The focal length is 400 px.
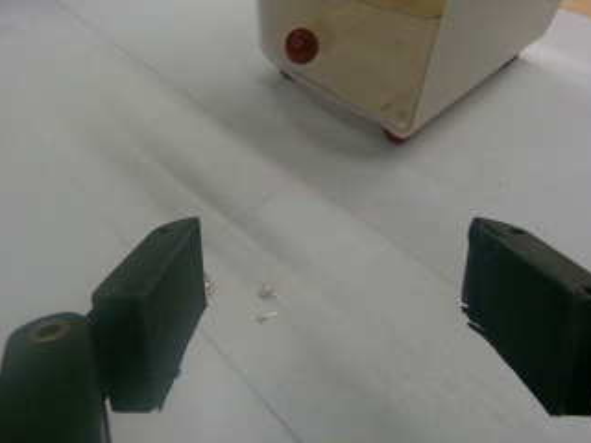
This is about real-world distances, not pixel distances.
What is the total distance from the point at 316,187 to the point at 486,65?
0.410 feet

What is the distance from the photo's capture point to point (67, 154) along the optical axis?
0.237 metres

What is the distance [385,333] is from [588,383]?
99mm

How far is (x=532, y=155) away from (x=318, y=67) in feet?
0.436

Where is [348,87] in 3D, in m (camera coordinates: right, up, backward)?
(0.028, 0.072, -0.215)

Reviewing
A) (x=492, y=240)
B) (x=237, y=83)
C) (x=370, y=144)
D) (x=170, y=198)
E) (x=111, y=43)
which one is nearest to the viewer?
(x=492, y=240)

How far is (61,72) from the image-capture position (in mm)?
291

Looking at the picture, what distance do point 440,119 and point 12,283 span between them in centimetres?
24.8

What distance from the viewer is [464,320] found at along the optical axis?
0.168 meters

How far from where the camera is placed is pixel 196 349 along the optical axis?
163 mm

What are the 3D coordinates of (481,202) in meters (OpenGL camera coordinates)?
(0.097, 0.010, -0.208)

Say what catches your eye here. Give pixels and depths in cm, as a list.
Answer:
- box (407, 56): 18.1 cm

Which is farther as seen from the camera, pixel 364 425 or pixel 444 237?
pixel 444 237

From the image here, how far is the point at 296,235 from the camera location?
19.7 cm

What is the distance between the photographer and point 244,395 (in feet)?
0.496

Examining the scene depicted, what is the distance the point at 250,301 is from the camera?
0.575 feet

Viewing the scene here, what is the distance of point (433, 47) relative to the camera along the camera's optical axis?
0.173 m

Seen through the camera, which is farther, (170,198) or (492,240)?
(170,198)
